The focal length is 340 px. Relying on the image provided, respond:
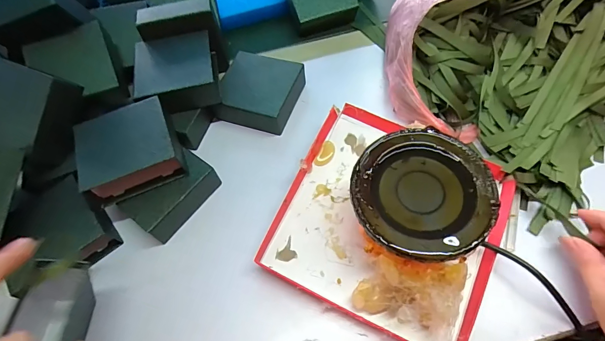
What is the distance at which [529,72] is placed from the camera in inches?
15.95

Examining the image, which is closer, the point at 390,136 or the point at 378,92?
the point at 390,136

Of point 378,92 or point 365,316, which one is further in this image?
point 378,92

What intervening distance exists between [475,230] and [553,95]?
0.236 meters

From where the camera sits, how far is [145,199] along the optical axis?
1.149ft

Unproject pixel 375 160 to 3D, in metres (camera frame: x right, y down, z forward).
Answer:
(0.064, -0.009, 0.300)

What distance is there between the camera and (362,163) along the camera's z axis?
0.979ft

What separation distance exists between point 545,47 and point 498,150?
6.31 inches

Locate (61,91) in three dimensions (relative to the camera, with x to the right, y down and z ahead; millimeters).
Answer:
(-252, -83, 359)

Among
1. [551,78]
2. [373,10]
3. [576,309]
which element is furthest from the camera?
[373,10]

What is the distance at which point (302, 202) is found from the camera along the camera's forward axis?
0.363 m

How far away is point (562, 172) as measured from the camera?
1.133 ft

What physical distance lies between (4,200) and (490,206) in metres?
0.426

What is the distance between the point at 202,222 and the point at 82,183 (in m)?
0.119

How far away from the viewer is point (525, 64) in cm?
40.3

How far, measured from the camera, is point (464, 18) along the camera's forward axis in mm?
428

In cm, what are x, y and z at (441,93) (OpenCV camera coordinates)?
(16.1, -9.0, 39.8)

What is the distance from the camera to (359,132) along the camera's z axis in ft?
1.292

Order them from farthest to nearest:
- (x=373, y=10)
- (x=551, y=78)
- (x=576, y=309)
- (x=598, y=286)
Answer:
(x=373, y=10) > (x=551, y=78) > (x=576, y=309) > (x=598, y=286)

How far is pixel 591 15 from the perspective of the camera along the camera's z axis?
0.412 m

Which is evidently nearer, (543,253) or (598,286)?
(598,286)

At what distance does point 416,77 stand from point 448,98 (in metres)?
0.044

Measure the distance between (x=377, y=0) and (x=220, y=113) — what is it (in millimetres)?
325
